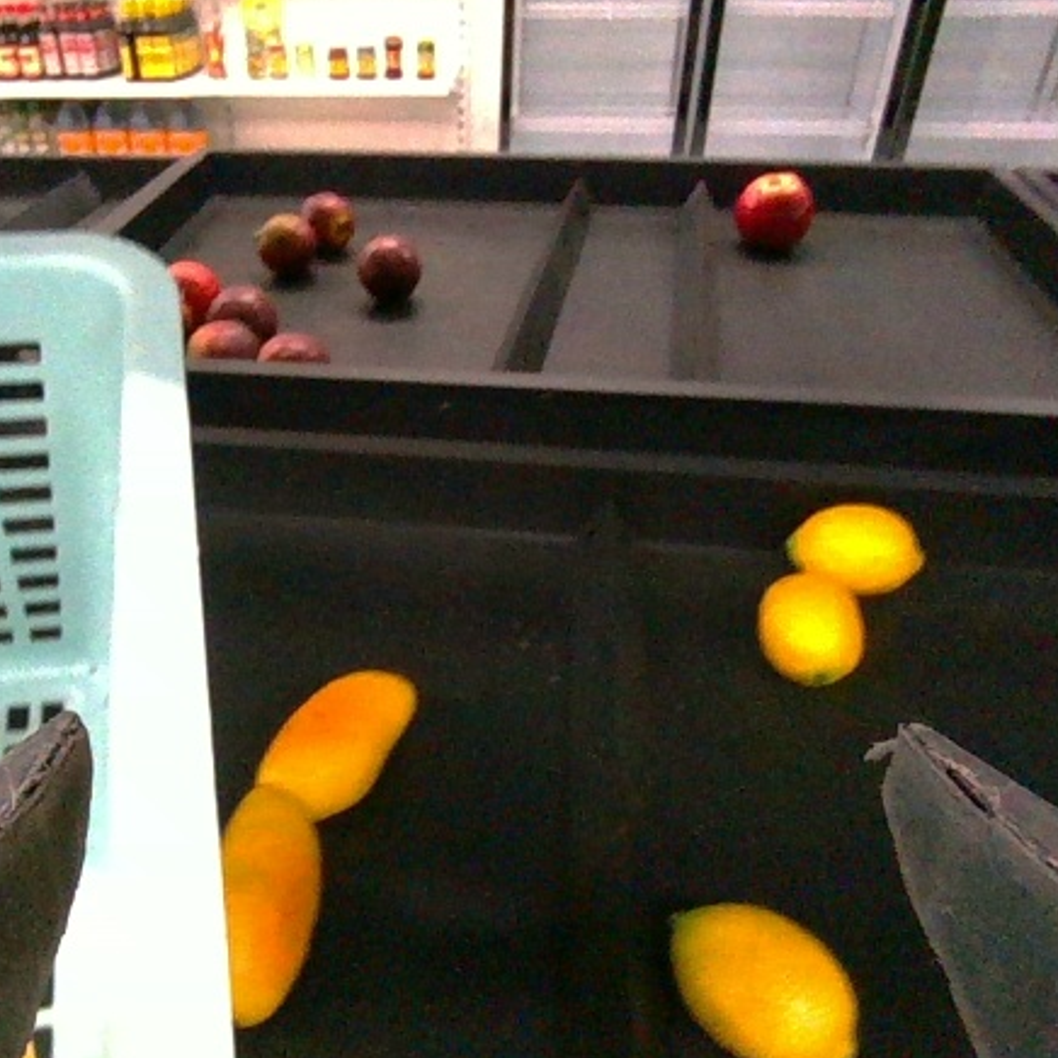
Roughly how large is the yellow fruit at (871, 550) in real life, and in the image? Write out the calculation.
Physical span ≈ 8.6 cm
Opposite edges: (806, 522), (917, 570)
Apparent span = √((917 - 806)² + (570 - 522)²) = 121 px
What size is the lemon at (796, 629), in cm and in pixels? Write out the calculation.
Physical span ≈ 6.7 cm
Opposite edges: (758, 629), (862, 629)
Apparent span = 862 - 758 = 104 px
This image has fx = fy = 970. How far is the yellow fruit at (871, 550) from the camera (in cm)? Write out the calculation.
Distance = focal length · physical span / apparent span = 970 · 8.6 / 121 = 68.9 cm
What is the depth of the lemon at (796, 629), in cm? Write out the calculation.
Distance = focal length · physical span / apparent span = 970 · 6.7 / 104 = 62.5 cm
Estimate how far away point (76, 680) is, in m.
0.415
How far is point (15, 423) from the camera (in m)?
0.338
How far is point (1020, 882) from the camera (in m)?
0.080
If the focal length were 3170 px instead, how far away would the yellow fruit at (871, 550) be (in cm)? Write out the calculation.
Distance = focal length · physical span / apparent span = 3170 · 8.6 / 121 = 225.3 cm
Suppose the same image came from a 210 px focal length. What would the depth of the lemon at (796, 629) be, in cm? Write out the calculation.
Distance = focal length · physical span / apparent span = 210 · 6.7 / 104 = 13.5 cm
